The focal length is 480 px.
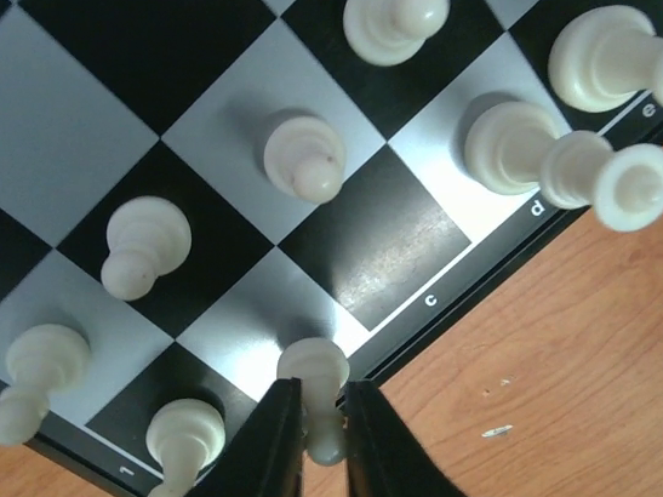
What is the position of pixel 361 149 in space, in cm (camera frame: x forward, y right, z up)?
(9.6, 0.6, 2.0)

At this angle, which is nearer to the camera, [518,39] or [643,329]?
[518,39]

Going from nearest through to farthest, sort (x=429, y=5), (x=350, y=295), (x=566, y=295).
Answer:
(x=429, y=5) < (x=350, y=295) < (x=566, y=295)

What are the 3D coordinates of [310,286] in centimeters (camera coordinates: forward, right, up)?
(10.6, -0.5, -0.8)

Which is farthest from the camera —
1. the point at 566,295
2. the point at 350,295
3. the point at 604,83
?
the point at 566,295

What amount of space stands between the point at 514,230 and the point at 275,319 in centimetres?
5.8

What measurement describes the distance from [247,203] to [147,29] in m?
0.036

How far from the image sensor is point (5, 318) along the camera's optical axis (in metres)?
0.097

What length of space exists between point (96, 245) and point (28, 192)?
0.052ft

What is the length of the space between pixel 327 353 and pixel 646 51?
81mm

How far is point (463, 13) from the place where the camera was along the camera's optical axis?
9.0 cm

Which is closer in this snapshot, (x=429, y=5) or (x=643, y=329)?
(x=429, y=5)

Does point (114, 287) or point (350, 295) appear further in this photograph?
point (350, 295)

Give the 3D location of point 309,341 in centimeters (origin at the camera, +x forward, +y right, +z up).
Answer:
(10.7, -0.5, -2.1)

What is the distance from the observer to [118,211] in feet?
0.294

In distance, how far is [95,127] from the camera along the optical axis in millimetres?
86

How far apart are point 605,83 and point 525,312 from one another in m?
0.072

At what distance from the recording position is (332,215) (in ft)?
0.329

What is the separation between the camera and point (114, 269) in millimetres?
75

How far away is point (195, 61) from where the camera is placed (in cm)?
8.5

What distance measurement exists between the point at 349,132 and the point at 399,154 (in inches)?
0.46

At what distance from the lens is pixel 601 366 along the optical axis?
0.153 meters

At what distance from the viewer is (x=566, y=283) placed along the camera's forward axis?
139mm
